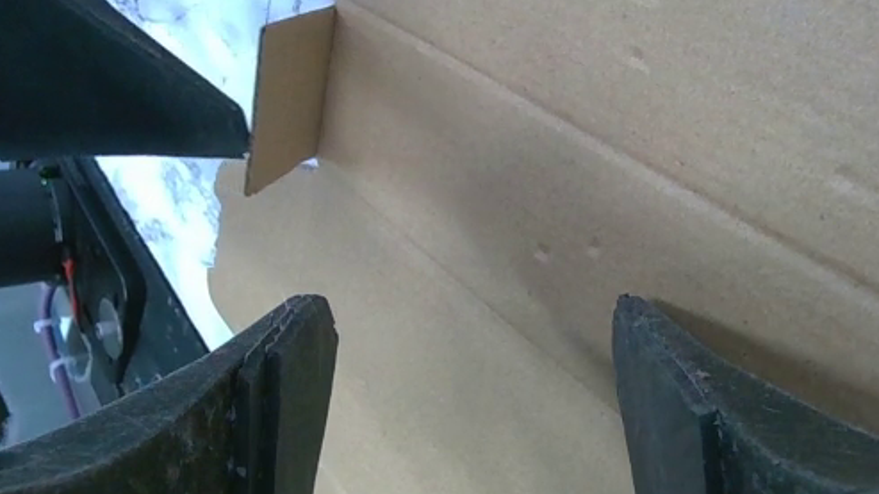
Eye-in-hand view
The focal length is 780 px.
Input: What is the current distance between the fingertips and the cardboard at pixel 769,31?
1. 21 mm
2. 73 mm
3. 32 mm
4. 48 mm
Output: 2
